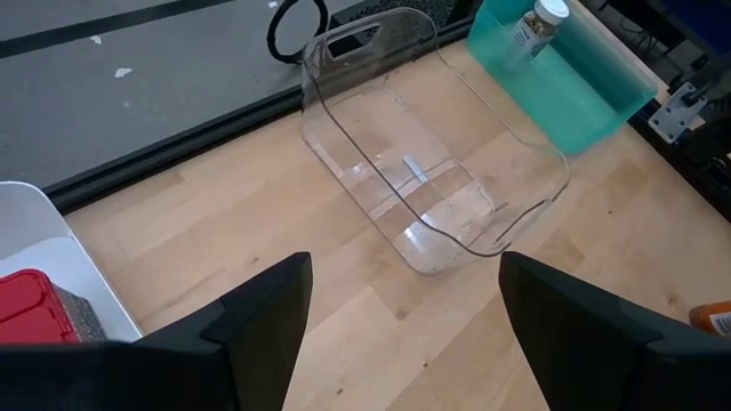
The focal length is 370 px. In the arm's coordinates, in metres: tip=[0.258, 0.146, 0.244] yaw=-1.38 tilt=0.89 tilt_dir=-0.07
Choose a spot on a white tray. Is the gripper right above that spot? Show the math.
White tray: at (33, 239)
Where the gripper would land: (292, 364)
Error right in the picture ≈ -0.216 m
Error up in the picture ≈ 0.084 m
Picture right, in the arm's axes = (cos(yaw), sin(yaw)) = (cos(-1.38), sin(-1.38)) = (0.190, -0.982)
Picture up, in the arm's axes = (-sin(yaw), cos(yaw)) = (0.982, 0.190)
Move = error right * picture right + error up * picture up = -0.216 * (0.190, -0.982) + 0.084 * (0.982, 0.190) = (0.041, 0.228) m
Goal = tip + move = (0.258, 0.146) + (0.041, 0.228) = (0.299, 0.374) m
Length of the move = sqrt(0.041^2 + 0.228^2) = 0.232 m
Lined up (within 0.02 m)? 0.232 >= 0.02, so no
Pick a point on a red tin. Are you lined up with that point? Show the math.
Red tin: at (27, 303)
Where the gripper would land: (292, 364)
Error right in the picture ≈ -0.167 m
Error up in the picture ≈ 0.019 m
Picture right, in the arm's axes = (cos(yaw), sin(yaw)) = (cos(-1.38), sin(-1.38)) = (0.190, -0.982)
Picture up, in the arm's axes = (-sin(yaw), cos(yaw)) = (0.982, 0.190)
Move = error right * picture right + error up * picture up = -0.167 * (0.190, -0.982) + 0.019 * (0.982, 0.190) = (-0.013, 0.168) m
Goal = tip + move = (0.258, 0.146) + (-0.013, 0.168) = (0.245, 0.314) m
Length of the move = sqrt((-0.013)^2 + 0.168^2) = 0.169 m
Lined up (within 0.02 m)? 0.169 >= 0.02, so no
